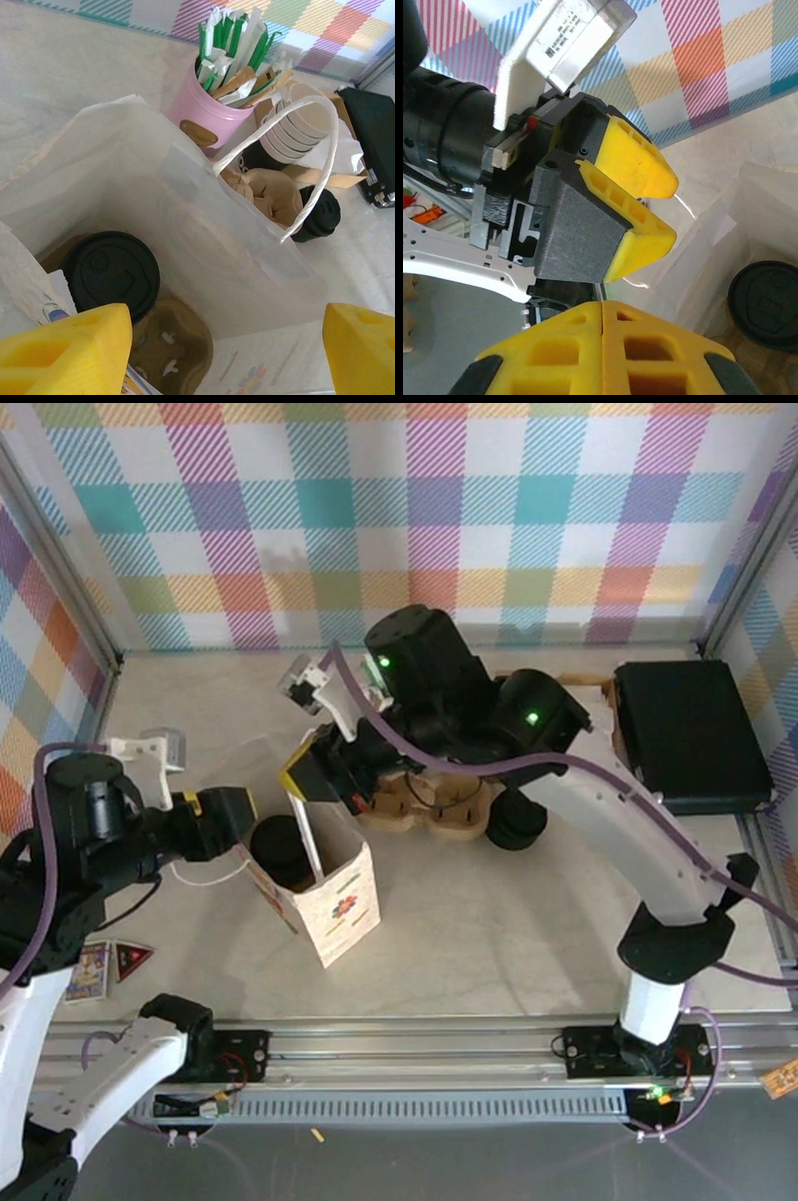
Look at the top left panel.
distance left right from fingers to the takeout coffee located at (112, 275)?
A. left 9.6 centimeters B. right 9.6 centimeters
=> A
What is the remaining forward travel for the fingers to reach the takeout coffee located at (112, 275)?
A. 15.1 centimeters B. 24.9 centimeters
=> A
